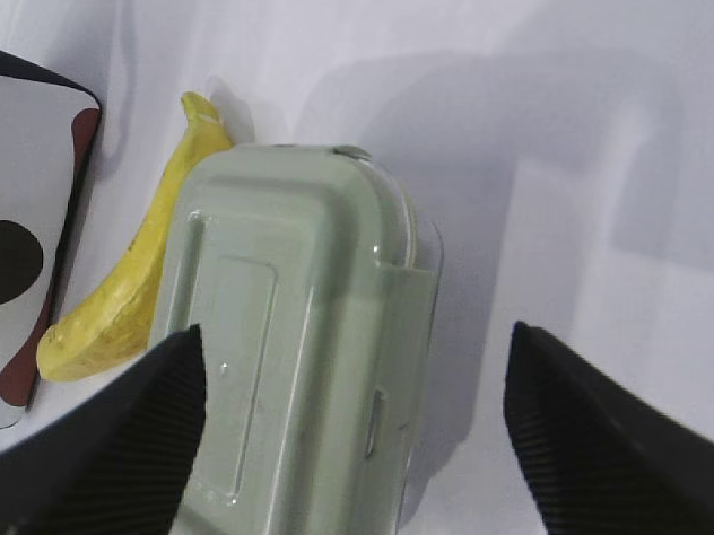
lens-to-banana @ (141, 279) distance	10.0 inches
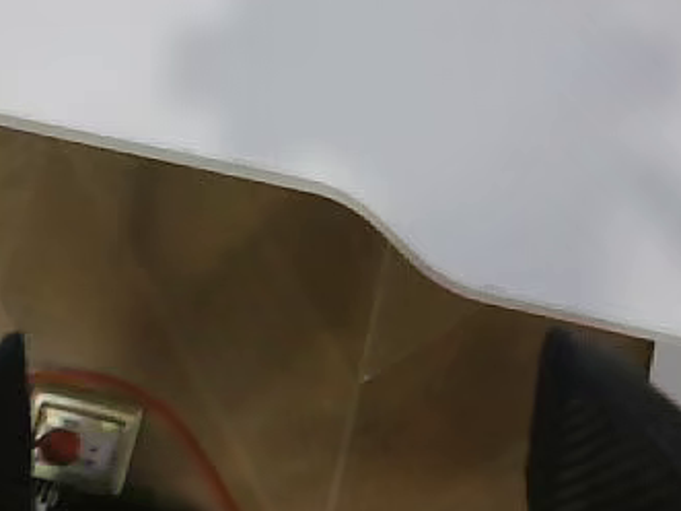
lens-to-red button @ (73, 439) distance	44.3 inches
